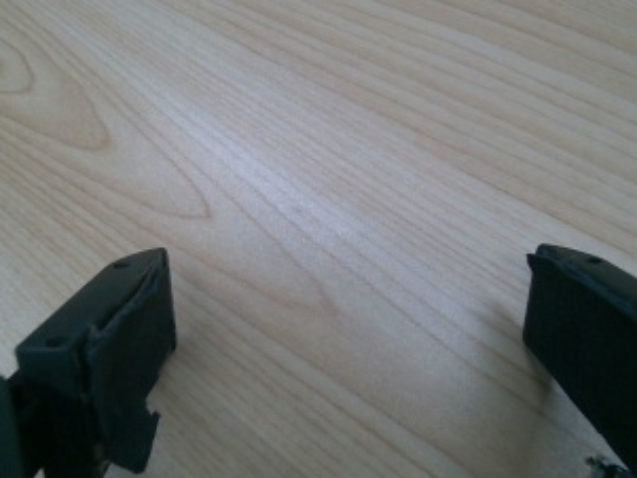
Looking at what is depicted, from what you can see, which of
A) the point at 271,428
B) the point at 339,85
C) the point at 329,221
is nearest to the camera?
the point at 271,428

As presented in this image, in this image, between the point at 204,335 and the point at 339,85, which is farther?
the point at 339,85

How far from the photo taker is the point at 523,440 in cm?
10.0

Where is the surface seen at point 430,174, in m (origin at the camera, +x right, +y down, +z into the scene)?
(0.032, -0.018, 0.132)

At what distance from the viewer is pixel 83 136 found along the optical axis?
0.135m

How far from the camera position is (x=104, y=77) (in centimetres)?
14.5

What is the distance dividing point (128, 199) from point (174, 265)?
2.5 cm

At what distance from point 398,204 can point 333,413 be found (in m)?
0.057

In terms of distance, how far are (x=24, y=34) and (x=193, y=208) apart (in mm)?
95

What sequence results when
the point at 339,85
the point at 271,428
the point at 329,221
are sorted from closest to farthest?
the point at 271,428
the point at 329,221
the point at 339,85

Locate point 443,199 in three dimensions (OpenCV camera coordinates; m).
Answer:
(0.035, -0.011, 0.128)

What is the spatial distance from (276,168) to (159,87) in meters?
0.049

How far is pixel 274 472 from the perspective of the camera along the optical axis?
0.315ft

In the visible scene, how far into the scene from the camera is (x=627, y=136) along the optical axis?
0.140 meters

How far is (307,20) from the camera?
0.160m

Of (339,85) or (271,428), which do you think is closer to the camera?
(271,428)

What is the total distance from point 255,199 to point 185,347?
4.3 centimetres

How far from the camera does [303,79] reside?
0.147m

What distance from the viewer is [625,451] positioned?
0.069 metres

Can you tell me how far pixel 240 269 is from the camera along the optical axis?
117mm

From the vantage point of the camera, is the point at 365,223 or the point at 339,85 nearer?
the point at 365,223

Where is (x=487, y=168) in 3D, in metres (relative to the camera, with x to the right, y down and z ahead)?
(0.049, -0.020, 0.133)

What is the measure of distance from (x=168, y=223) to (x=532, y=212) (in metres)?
0.099
